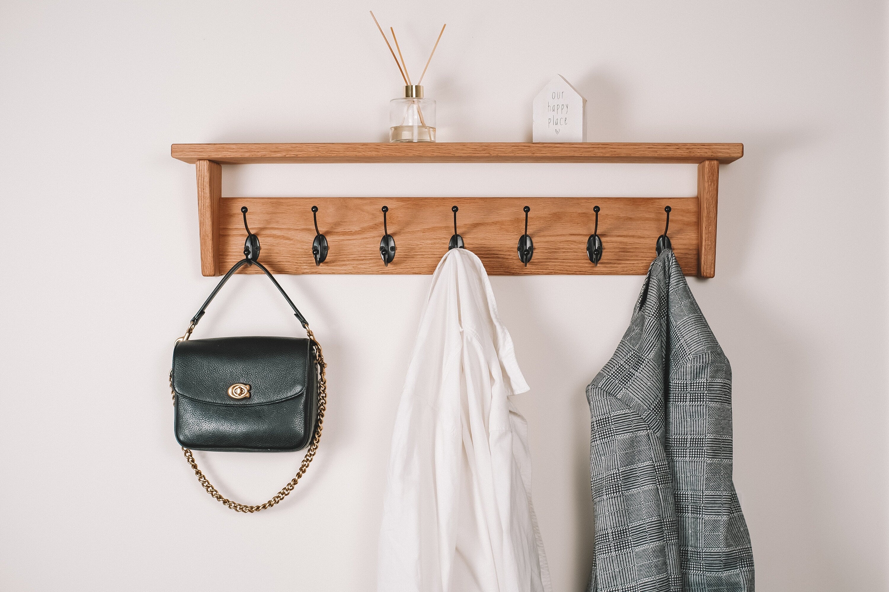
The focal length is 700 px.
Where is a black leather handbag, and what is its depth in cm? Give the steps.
Pixel: (248, 395)
Edge pixels: (236, 264), (260, 508)
Span in the image = √((260 − 236)² + (508 − 264)²) = 245 px
True span ≈ 33.7 cm
Distance from the camera = focal length × true span ÷ span in the image = 700 × 33.7 ÷ 245 = 96.3 cm
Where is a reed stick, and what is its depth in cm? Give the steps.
Pixel: (390, 47)
Edge pixels: (371, 11), (406, 84)
Span in the image = √((406 − 371)² + (84 − 11)²) = 81 px
True span ≈ 11.9 cm
Distance from the camera = focal length × true span ÷ span in the image = 700 × 11.9 ÷ 81 = 102.8 cm
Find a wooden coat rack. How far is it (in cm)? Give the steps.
Pixel: (474, 214)
Edge pixels: (198, 214), (714, 214)
Span in the image = 714 − 198 = 516 px
True span ≈ 74.2 cm
Distance from the camera = focal length × true span ÷ span in the image = 700 × 74.2 ÷ 516 = 100.7 cm
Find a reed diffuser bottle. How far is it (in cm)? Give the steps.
Pixel: (412, 101)
Edge pixels: (372, 11), (416, 141)
Span in the image = √((416 − 372)² + (141 − 11)²) = 137 px
True span ≈ 19.4 cm
Distance from the camera = focal length × true span ÷ span in the image = 700 × 19.4 ÷ 137 = 99.1 cm
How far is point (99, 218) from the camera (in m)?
1.045
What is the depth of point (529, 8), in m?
1.032
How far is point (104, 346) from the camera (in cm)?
104.5
